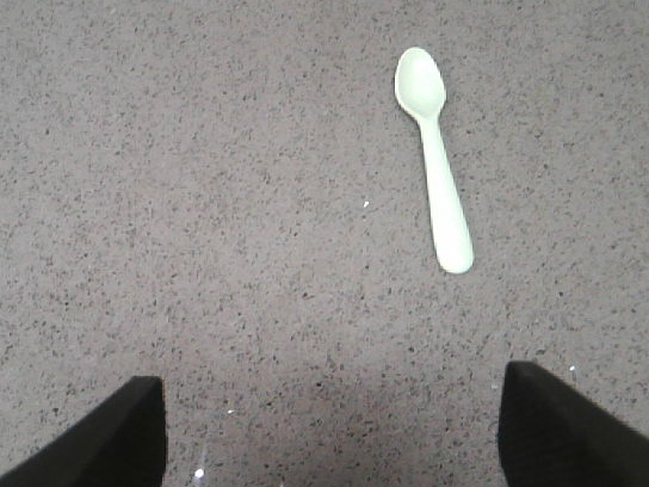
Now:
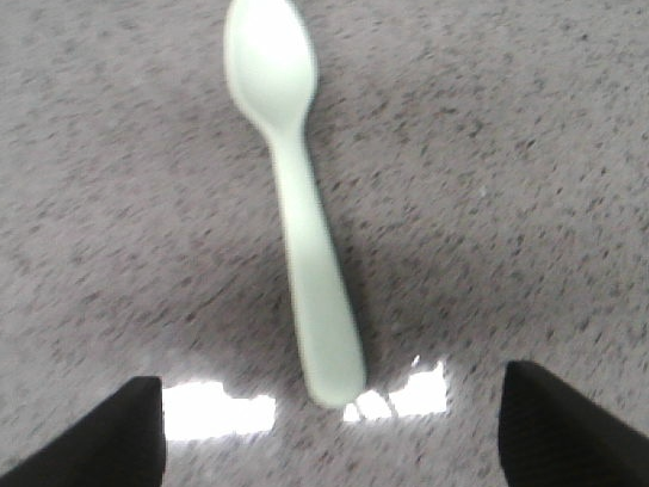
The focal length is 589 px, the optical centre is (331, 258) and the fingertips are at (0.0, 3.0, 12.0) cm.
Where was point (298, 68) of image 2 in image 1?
[437, 91]
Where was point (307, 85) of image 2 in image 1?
[441, 100]
